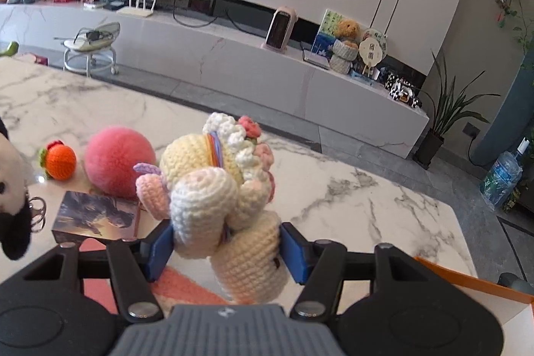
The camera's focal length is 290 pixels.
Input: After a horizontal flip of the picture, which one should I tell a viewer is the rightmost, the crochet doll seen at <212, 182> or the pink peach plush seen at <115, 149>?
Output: the pink peach plush
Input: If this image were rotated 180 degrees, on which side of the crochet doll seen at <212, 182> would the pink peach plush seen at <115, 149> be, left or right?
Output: right
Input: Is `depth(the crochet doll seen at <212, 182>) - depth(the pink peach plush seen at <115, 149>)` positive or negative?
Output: negative
